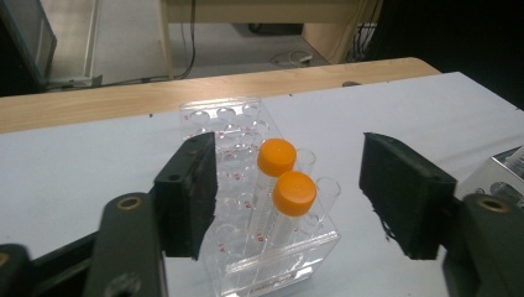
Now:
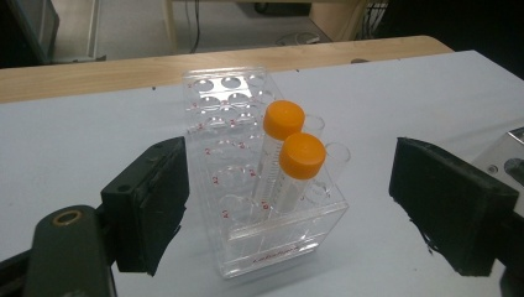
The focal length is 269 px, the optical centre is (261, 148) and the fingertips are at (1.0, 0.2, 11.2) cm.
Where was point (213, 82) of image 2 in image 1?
[208, 113]
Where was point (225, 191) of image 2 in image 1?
[222, 220]
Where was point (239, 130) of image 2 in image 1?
[234, 161]
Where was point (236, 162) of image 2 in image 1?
[232, 194]
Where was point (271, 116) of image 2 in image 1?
[264, 155]
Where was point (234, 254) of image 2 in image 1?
[231, 285]
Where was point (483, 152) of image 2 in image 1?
[471, 175]
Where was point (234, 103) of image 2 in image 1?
[229, 131]
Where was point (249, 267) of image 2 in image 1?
out of view
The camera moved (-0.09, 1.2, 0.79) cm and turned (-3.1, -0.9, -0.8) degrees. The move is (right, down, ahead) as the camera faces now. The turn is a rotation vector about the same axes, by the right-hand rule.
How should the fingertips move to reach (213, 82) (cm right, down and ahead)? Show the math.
In image 1: (208, 113)
Lens distortion: small
Without the rotation = (208, 113) rotated by (3.1, 0.9, 0.8) degrees = (213, 97)
Parallax in y = 97 - 82 = 15 px
Pixels from centre = 97 - 148 = -51 px
Depth = (focal length * move down - pixels from centre * move ahead) / parallax = (269 * 1.2 - (-51) * 0.79) / 15 = (322.8 - (-40.29)) / 15 = 363.09 / 15 = 24.2 cm
Right of the camera = (x - centre x) * depth / focal length = (213 - 261) * 24.2 / 269 = -4.3 cm
Down from the camera = (y - centre y) * depth / focal length = (82 - 148) * 24.2 / 269 = -5.9 cm
From the fingertips = (right, down, depth) - fingertips = (-4.3, -5.9, 24.2) - (1.0, 0.2, 11.2) = (-5.3, -6.1, 13.0) cm
Between the fingers? no
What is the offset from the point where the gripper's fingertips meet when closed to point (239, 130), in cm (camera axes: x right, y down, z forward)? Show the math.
In image 1: (234, 161)
Lens distortion: small
Without the rotation = (234, 161) rotated by (3.1, 0.9, 0.8) degrees = (238, 146)
Parallax in y = 146 - 130 = 16 px
Pixels from centre = 146 - 148 = -2 px
Depth = (focal length * move down - pixels from centre * move ahead) / parallax = (269 * 1.2 - (-2) * 0.79) / 16 = (322.8 - (-1.58)) / 16 = 324.38 / 16 = 20.3 cm
Right of the camera = (x - centre x) * depth / focal length = (239 - 261) * 20.3 / 269 = -1.7 cm
Down from the camera = (y - centre y) * depth / focal length = (130 - 148) * 20.3 / 269 = -1.4 cm
From the fingertips = (right, down, depth) - fingertips = (-1.7, -1.4, 20.3) - (1.0, 0.2, 11.2) = (-2.7, -1.6, 9.1) cm
Between the fingers? no
